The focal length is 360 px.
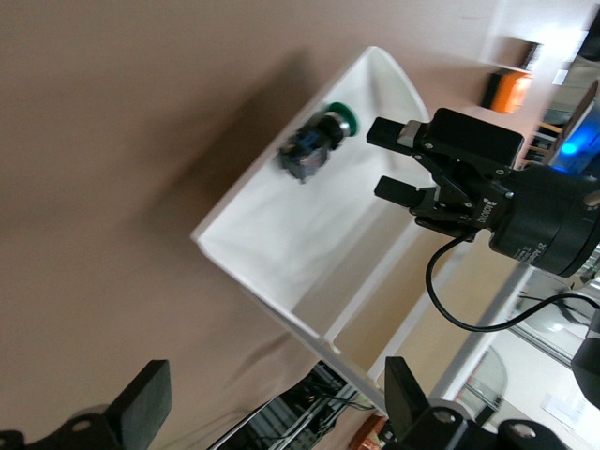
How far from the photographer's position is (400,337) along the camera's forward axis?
1.349 feet

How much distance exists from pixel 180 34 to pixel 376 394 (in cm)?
39.4

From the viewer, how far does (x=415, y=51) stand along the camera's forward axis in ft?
1.825

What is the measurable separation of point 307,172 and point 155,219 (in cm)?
16.3

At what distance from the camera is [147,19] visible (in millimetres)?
274

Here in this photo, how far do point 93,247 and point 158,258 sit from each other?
7.5 cm

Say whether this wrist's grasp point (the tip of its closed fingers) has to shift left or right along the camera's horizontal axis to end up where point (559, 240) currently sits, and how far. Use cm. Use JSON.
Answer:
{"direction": "right", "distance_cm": 21.8}

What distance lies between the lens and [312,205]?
440mm

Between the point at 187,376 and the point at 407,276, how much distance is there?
360mm

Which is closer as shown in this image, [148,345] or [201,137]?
[201,137]

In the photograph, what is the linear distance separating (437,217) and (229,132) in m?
0.234

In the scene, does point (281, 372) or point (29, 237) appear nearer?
point (29, 237)

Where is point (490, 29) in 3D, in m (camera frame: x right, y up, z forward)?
(0.367, 0.390, 0.704)

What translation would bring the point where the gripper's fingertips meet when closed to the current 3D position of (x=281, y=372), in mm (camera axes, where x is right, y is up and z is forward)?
(-38, -264, 659)

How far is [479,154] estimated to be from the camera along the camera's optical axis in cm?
30.1

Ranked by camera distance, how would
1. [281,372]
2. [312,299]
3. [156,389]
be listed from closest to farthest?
1. [156,389]
2. [312,299]
3. [281,372]

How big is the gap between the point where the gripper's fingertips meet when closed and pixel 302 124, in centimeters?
23.4

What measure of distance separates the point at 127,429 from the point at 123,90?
0.258 metres

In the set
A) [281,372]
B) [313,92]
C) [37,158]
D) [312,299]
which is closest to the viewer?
[37,158]

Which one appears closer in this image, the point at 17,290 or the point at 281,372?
the point at 17,290

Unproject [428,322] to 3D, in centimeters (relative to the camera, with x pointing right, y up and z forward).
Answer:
(14.8, -11.0, 42.7)

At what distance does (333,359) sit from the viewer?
420 millimetres

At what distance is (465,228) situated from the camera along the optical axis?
0.365m

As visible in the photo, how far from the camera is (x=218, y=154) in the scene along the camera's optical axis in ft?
1.269

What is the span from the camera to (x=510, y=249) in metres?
0.316

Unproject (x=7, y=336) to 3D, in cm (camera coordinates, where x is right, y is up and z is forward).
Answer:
(-25.7, -9.3, 31.3)

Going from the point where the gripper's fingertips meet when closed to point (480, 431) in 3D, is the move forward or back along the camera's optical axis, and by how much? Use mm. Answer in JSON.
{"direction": "back", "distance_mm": 60}
